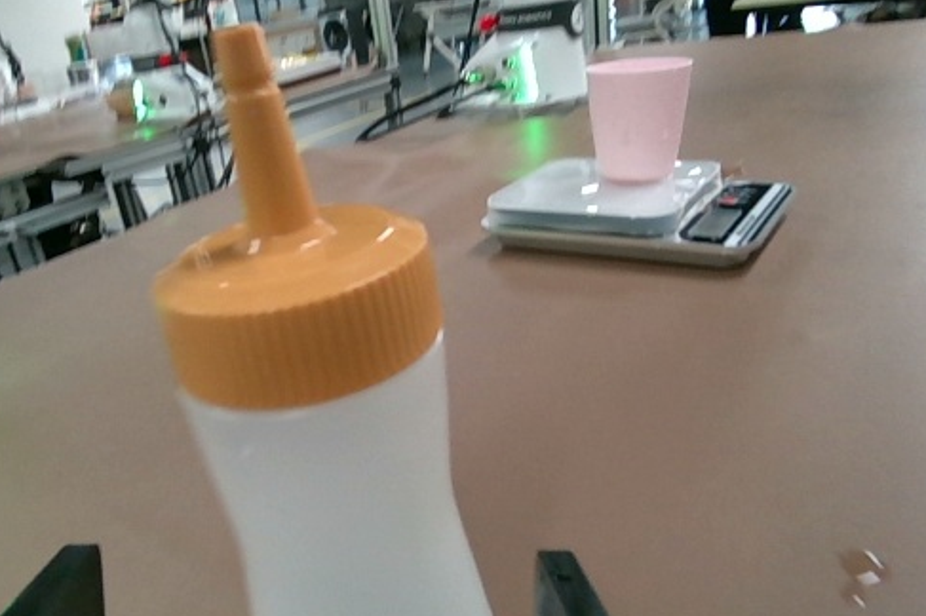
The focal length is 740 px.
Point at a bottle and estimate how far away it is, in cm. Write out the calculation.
Location: (331, 485)
Opposite edges: (189, 424), (446, 372)
Apparent size = √((446 - 189)² + (424 - 372)²) = 262 px
Actual size ≈ 5.7 cm
Distance = focal length × actual size / apparent size = 740 × 5.7 / 262 = 16.1 cm
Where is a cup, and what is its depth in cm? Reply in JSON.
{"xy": [639, 116], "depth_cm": 52.9}
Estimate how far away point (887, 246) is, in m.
0.47
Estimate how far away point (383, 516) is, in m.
0.16
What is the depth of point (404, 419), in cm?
15.1
